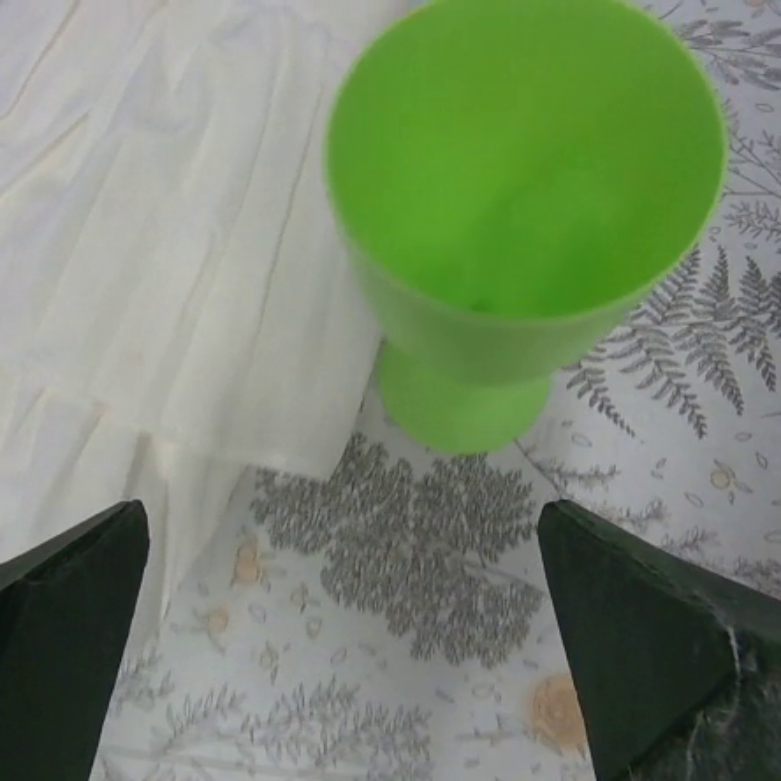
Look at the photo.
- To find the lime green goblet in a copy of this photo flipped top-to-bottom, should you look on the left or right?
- Right
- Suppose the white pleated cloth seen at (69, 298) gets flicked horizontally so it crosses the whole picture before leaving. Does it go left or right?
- Right
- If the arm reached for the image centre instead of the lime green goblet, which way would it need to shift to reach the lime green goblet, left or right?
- Right
